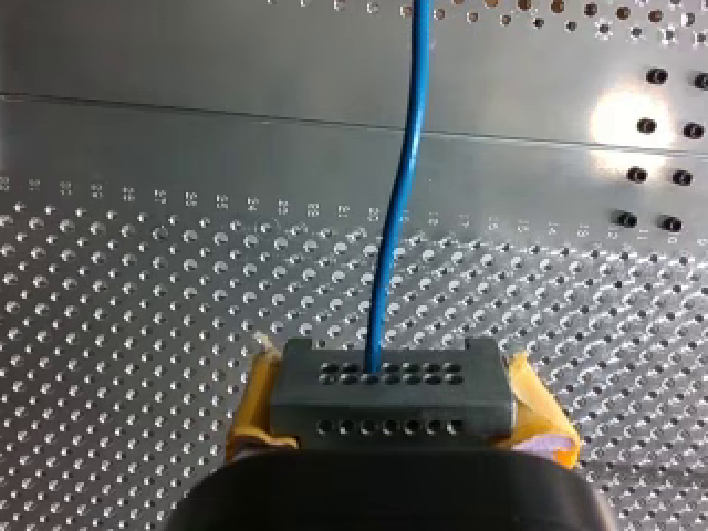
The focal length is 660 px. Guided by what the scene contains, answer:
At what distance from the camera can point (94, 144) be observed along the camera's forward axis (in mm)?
434

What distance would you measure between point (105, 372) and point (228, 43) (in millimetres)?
242

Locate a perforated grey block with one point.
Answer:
(394, 390)

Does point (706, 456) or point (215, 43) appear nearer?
point (215, 43)

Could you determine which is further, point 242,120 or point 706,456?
point 706,456

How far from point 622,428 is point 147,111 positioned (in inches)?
15.54

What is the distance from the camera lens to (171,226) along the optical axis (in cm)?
44.7

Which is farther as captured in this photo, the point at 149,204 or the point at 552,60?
the point at 149,204

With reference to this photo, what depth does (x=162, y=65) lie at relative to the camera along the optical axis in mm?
419

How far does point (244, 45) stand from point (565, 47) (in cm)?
19.6

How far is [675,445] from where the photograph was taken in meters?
0.483

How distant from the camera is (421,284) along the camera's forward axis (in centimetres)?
45.7

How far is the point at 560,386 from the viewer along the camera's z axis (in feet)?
1.548

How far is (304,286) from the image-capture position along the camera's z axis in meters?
0.456

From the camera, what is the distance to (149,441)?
1.616 ft

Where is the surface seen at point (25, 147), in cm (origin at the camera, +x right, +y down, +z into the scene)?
(-20.8, -7.5, 43.5)

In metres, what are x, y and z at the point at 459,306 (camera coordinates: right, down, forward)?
(0.073, 0.028, 0.457)

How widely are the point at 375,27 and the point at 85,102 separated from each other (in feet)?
0.613
